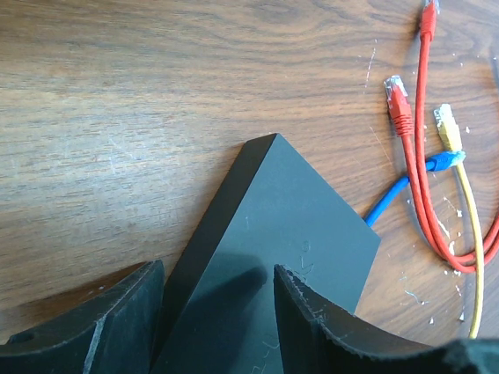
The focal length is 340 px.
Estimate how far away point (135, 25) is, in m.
0.15
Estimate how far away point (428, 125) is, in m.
0.29
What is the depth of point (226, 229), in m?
0.14
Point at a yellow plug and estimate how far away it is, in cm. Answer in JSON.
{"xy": [448, 129], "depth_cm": 29.1}
